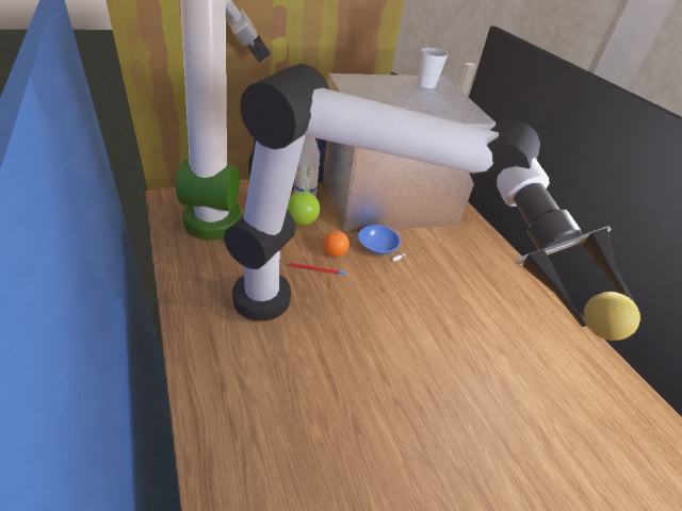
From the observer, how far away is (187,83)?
33.78 inches

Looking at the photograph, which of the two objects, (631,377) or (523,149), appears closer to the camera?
(523,149)

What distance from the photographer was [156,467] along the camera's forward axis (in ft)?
3.011

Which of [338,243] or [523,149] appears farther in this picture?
[338,243]

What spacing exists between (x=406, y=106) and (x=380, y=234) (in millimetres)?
305

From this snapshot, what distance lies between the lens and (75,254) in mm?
554

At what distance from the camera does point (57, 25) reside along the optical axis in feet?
2.337

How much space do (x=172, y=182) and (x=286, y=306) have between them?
35.10 inches

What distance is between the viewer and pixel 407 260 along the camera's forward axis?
1039mm

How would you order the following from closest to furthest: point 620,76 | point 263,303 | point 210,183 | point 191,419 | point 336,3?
1. point 191,419
2. point 263,303
3. point 210,183
4. point 336,3
5. point 620,76

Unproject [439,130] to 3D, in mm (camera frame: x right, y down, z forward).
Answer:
(140, -178, 621)

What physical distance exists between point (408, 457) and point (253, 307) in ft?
1.251

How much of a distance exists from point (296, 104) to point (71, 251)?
1.095 feet

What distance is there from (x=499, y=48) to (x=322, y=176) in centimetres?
59.3

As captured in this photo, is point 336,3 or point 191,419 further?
point 336,3

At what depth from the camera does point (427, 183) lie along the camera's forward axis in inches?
41.26

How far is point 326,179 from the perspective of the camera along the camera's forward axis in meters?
1.224

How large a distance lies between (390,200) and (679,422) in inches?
27.84

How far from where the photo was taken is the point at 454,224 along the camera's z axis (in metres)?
1.162

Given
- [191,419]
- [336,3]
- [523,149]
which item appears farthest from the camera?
[336,3]

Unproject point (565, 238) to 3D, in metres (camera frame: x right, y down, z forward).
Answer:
(0.305, -0.022, 0.593)

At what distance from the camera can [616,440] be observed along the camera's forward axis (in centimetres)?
74.6

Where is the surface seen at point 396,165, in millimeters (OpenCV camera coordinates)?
(127, -205, 991)
